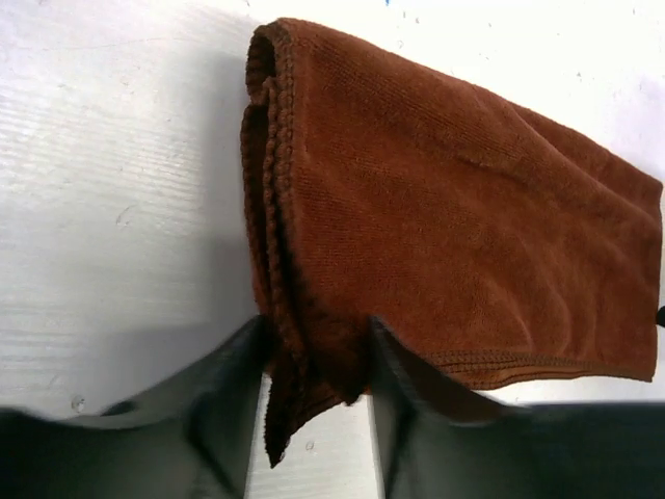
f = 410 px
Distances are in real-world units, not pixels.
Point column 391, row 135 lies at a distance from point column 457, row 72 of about 7.6 centimeters.
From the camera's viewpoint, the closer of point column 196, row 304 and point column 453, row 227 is point column 196, row 304.
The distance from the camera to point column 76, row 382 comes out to 12.8 centimeters.
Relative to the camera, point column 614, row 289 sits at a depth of 27.7 centimeters.
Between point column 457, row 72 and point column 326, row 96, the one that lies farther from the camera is point column 457, row 72.
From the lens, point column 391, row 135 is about 16.1 centimeters away.
